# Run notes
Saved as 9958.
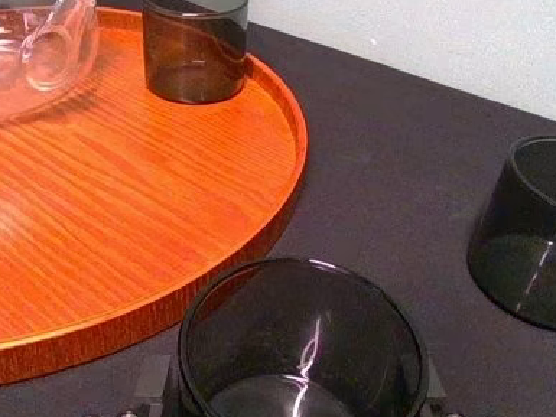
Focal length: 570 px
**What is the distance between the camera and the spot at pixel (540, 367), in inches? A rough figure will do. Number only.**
9

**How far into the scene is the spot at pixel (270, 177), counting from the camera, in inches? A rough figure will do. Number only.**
12

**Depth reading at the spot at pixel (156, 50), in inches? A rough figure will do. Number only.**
14

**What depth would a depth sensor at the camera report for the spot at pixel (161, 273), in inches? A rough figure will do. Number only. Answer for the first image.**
9

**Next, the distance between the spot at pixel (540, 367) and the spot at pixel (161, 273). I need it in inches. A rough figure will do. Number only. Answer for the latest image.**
6

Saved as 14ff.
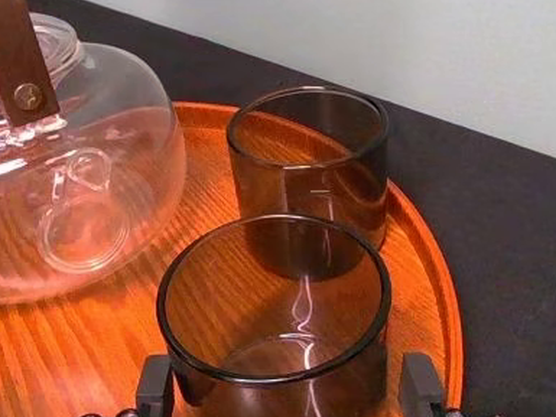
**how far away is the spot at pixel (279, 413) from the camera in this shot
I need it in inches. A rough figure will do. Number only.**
6

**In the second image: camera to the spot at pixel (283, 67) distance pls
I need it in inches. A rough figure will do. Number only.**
17

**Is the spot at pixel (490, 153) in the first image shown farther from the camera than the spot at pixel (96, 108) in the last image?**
Yep.

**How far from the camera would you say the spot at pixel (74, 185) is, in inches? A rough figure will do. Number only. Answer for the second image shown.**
8

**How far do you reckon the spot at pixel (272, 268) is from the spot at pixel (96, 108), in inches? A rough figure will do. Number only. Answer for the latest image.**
4

